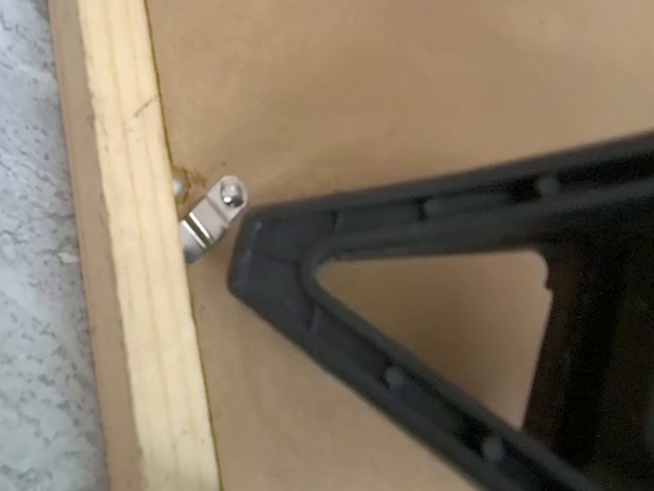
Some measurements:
Estimate the distance from the camera to point <156, 154>. Round it. Don't use digits. -> Ten centimetres.
What is the distance between the camera and point <457, 394>? Round it. Don't use digits. -> Nine centimetres.
What is the distance between the camera and point <5, 100>? Round it. Don't use digits. -> Ten centimetres.
What's the camera depth reading for point <196, 457>? Round it. Don't use digits. -> Nine centimetres.
Say which is more distant from the camera: point <400, 89> or point <586, 193>. -> Point <400, 89>.
How distant is point <19, 83> from point <156, 154>? Round it. Don't use digits. -> Four centimetres.
What is the depth value of point <19, 83>? Round it. Don't use digits. -> Ten centimetres.
